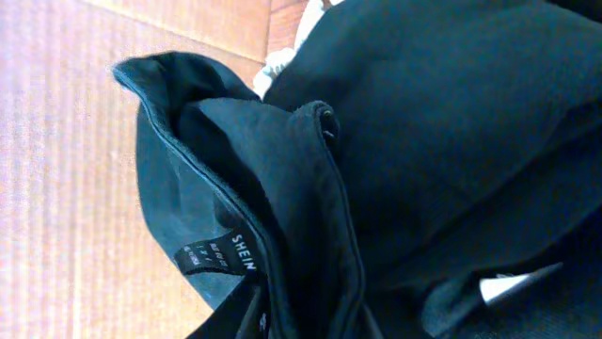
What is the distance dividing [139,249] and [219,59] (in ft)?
0.645

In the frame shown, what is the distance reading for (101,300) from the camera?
0.810 ft

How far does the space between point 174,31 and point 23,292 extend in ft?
0.761

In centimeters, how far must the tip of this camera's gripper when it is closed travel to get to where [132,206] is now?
21.8

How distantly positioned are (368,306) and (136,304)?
0.272 metres

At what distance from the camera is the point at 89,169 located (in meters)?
0.232

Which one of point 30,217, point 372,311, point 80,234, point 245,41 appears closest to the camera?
point 372,311

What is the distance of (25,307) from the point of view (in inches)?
8.35

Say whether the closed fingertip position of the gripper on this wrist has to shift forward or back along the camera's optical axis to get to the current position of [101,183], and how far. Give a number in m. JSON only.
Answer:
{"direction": "forward", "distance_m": 0.144}

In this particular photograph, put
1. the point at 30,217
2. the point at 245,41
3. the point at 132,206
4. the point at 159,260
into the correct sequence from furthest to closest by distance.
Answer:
1. the point at 245,41
2. the point at 159,260
3. the point at 132,206
4. the point at 30,217

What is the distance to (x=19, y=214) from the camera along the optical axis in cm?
20.4

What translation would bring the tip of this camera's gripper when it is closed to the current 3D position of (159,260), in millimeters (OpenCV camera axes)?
(-132, 50, 185)

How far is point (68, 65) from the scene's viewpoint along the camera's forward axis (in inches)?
8.51

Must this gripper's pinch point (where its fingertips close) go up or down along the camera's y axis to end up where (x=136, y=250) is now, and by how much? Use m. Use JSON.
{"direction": "down", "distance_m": 0.036}

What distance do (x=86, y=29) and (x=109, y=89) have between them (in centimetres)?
4.4

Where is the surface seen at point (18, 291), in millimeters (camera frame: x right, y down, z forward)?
(-195, 83, 208)

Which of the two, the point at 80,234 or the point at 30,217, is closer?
the point at 30,217

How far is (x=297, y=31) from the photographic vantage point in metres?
0.319

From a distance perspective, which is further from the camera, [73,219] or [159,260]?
[159,260]

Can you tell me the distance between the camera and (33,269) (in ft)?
0.697

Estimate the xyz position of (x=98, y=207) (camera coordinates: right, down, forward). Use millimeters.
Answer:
(-162, 30, 239)

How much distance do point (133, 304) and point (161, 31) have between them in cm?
24.0

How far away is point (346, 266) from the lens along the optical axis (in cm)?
7.3

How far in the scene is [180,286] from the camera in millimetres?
299

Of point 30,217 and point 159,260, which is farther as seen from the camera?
point 159,260

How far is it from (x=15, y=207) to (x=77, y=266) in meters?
0.060

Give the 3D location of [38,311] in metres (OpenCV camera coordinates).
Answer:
(-0.190, 0.101, 0.217)
